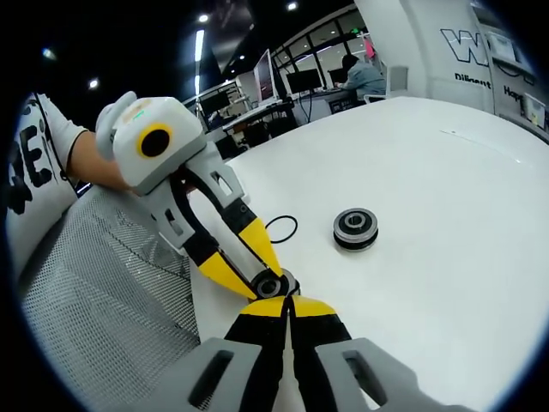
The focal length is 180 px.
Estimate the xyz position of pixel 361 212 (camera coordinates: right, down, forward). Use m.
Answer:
(0.074, 0.002, 0.160)

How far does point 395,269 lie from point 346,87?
214.4cm

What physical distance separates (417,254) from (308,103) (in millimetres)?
2250

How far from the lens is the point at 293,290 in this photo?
0.127 metres

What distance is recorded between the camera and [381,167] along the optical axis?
0.787 feet

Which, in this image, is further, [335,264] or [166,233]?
[335,264]

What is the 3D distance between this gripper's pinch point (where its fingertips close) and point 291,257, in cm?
5.1

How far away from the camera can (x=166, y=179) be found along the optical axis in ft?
0.428

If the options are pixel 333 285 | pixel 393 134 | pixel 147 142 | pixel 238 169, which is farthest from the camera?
pixel 238 169

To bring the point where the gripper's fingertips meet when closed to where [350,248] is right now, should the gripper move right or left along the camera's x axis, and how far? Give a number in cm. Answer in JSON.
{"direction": "right", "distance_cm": 5.4}

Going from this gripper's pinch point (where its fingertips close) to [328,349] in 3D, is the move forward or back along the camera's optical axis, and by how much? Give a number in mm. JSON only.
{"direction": "back", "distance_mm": 76}

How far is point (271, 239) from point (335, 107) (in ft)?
6.913

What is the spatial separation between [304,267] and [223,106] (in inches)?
143.20

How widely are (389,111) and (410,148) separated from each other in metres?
0.372

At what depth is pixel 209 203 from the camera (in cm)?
34.7

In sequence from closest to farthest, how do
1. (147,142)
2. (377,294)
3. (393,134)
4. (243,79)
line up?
(147,142) < (377,294) < (393,134) < (243,79)

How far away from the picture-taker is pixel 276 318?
76 mm

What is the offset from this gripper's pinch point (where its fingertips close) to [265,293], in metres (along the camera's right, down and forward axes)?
(-0.017, 0.001, 0.002)

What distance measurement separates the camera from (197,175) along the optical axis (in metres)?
0.137

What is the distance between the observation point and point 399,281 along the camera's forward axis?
0.112 m

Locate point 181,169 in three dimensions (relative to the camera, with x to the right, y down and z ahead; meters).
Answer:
(-0.091, -0.037, 0.142)

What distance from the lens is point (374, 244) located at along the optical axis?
0.149 meters

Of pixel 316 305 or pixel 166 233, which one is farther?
pixel 166 233

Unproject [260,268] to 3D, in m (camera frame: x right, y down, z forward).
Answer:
(-0.023, 0.058, 0.175)

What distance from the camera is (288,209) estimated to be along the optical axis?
0.237 metres

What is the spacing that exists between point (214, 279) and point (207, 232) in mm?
38

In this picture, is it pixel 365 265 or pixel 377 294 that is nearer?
pixel 377 294
